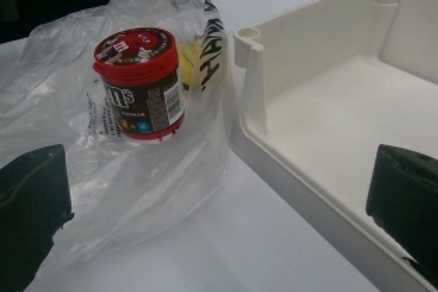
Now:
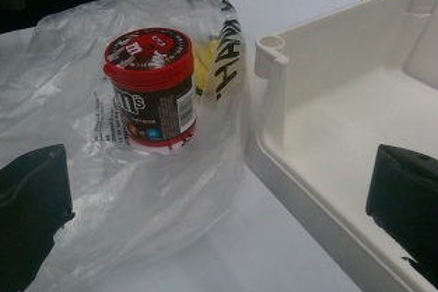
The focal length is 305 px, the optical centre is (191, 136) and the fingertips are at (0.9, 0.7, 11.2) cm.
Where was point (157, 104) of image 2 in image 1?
[145, 97]
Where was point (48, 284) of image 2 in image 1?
[48, 262]
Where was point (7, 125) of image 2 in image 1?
[5, 123]
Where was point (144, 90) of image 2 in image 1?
[132, 84]
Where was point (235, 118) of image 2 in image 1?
[217, 103]
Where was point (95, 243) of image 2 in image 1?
[91, 224]
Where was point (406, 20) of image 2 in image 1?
[376, 10]
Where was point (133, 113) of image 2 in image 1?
[124, 108]
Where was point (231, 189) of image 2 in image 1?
[217, 169]
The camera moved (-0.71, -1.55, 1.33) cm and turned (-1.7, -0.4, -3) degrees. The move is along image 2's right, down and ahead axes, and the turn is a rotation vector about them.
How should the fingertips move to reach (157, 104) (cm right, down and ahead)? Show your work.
In image 1: (145, 97)
Lens distortion: small
Without the rotation = (145, 97) rotated by (1.7, 0.4, 3) degrees = (149, 86)
Shift in y = 86 - 104 = -18 px
Pixels from centre = 86 - 136 = -50 px
Depth = (focal length · move down - pixels from centre · move ahead) / shift = (305 · (-1.55) - (-50) · 1.33) / (-18) = (-472.75 - (-66.5)) / (-18) = -406.25 / (-18) = 22.6 cm
Right of the camera = (x - centre x) · depth / focal length = (157 - 191) · 22.6 / 305 = -2.5 cm
Down from the camera = (y - centre y) · depth / focal length = (104 - 136) · 22.6 / 305 = -2.4 cm
From the fingertips = (right, down, depth) - fingertips = (-2.5, -2.4, 22.6) - (0.9, 0.7, 11.2) = (-3.4, -3.1, 11.4) cm
Is that point where the fingertips would close? no
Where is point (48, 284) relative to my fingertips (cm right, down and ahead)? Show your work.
In image 1: (48, 262)
Lens distortion: small
Without the rotation = (48, 262) rotated by (1.7, 0.4, 3) degrees = (46, 244)
Shift in y = 244 - 284 = -40 px
Pixels from centre = 244 - 136 = 108 px
Depth = (focal length · move down - pixels from centre · move ahead) / shift = (305 · (-1.55) - 108 · 1.33) / (-40) = (-472.75 - 143.64) / (-40) = -616.39 / (-40) = 15.4 cm
Right of the camera ≈ -7.3 cm
Down from the camera ≈ 7.6 cm
From the fingertips = (right, down, depth) - fingertips = (-7.3, 7.6, 15.4) - (0.9, 0.7, 11.2) = (-8.2, 6.9, 4.2) cm
Is that point where the fingertips would close? no
